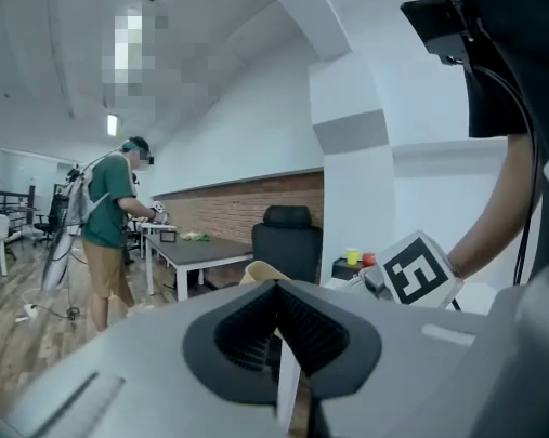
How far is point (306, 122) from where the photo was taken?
1.166 m

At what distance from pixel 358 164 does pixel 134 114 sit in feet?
14.974

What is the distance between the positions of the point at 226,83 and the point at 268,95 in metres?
1.163

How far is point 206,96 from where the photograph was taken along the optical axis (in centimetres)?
201.8

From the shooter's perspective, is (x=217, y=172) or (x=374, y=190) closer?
(x=374, y=190)

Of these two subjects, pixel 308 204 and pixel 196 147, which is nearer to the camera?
pixel 308 204

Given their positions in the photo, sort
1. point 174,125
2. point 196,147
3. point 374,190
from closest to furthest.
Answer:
point 374,190, point 196,147, point 174,125

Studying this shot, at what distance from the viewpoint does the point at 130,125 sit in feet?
9.840

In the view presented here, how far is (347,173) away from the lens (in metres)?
0.936

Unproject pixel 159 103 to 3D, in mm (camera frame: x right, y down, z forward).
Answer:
(-2354, -2289, 2406)

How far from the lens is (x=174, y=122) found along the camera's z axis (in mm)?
3103

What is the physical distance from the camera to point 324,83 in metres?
0.835

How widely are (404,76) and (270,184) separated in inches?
55.43

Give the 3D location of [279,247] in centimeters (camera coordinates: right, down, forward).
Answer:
(4.0, 20.8, 120.2)

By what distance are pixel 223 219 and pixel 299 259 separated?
1.267 m

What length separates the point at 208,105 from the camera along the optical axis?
2.221 m

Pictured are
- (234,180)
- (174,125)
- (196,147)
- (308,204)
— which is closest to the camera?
(308,204)

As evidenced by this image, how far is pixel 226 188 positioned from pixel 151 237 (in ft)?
3.569

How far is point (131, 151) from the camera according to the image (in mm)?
957

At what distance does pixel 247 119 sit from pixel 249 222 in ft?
3.805

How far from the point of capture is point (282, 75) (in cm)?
132.2

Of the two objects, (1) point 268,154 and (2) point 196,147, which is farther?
(2) point 196,147

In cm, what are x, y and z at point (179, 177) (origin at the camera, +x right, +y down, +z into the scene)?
(-182.0, -75.2, 278.6)
